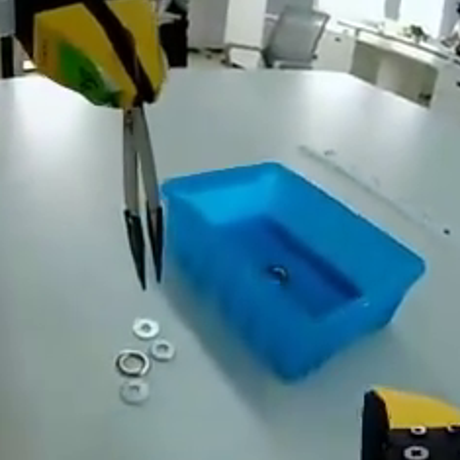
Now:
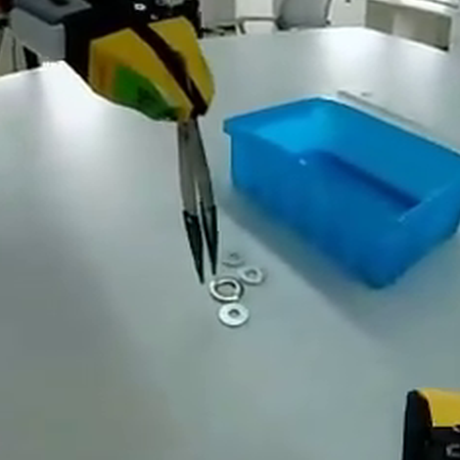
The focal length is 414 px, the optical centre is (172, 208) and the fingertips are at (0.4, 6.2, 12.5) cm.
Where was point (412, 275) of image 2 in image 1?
[330, 367]
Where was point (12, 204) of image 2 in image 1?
out of view
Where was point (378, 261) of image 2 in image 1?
[293, 353]
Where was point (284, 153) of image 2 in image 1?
[220, 225]
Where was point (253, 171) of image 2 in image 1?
[186, 238]
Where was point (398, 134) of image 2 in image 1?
[345, 215]
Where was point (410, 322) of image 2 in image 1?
[316, 419]
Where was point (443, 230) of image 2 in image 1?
[372, 323]
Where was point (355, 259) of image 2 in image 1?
[268, 349]
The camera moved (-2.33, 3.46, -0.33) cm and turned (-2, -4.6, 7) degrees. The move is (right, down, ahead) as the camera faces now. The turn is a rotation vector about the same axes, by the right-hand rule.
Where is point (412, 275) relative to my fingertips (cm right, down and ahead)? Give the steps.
In image 1: (330, 367)
Lens distortion: too large to triangulate
Estimated depth: about 22.5 cm
Right of the camera: about 14.9 cm
Down from the camera: about 4.1 cm
Offset = (right, down, depth) - fingertips = (14.9, 4.1, 22.5) - (0.4, 6.2, 12.5) = (14.5, -2.1, 10.0) cm
Between the fingers? no
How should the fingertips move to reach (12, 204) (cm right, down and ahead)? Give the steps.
In image 1: out of view, so can't triangulate
Estimated depth: about 32.4 cm
Right of the camera: about -13.2 cm
Down from the camera: about -0.3 cm
Offset = (right, down, depth) - fingertips = (-13.2, -0.3, 32.4) - (0.4, 6.2, 12.5) = (-13.6, -6.5, 19.9) cm
Between the fingers? no
